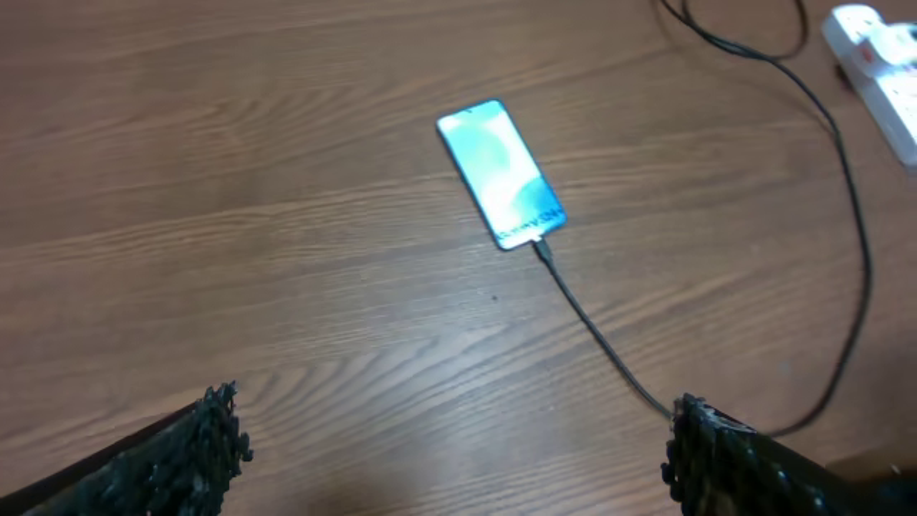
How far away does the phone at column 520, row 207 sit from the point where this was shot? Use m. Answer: 0.462
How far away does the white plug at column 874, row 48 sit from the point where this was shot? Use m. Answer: 0.514
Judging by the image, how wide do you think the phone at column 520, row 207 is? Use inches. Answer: 2.9
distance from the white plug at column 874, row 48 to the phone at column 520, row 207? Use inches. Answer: 17.5
